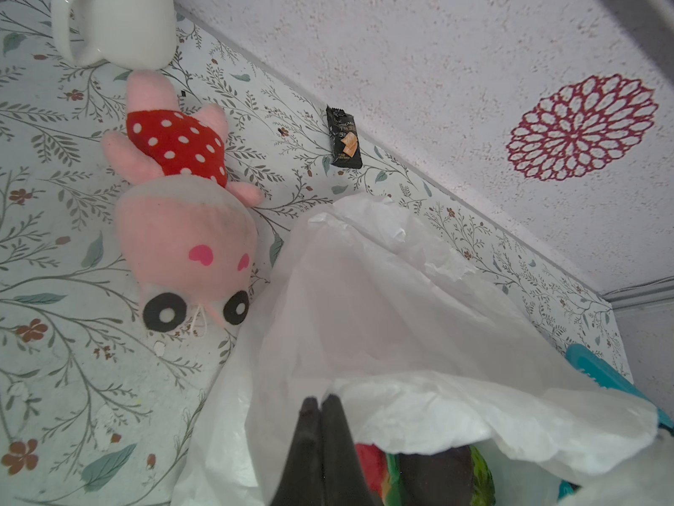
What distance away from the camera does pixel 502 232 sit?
1.831 ft

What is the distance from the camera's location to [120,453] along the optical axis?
19.9 cm

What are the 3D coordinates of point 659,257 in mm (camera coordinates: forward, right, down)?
(581, 641, 7)

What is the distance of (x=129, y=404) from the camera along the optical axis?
0.21 m

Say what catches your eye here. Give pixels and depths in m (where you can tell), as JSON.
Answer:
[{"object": "pink plush toy", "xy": [188, 245], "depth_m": 0.194}, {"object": "red strawberry", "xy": [370, 466]}, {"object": "glossy green fruit", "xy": [481, 475]}]

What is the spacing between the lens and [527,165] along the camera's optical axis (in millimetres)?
492

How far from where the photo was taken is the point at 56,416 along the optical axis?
19.1cm

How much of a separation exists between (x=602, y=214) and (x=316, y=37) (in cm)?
58.0

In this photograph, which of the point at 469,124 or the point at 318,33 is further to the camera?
the point at 469,124

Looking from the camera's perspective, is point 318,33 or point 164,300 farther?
point 318,33

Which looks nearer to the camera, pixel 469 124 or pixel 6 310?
pixel 6 310

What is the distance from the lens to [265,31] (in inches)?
16.12

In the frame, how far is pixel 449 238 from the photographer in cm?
46.6

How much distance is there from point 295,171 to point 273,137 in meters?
0.05

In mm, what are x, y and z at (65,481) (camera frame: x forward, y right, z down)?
(182, -181, 143)

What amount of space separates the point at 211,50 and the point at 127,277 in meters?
0.31

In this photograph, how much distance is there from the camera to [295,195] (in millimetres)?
356

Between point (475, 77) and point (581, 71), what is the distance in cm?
12.6
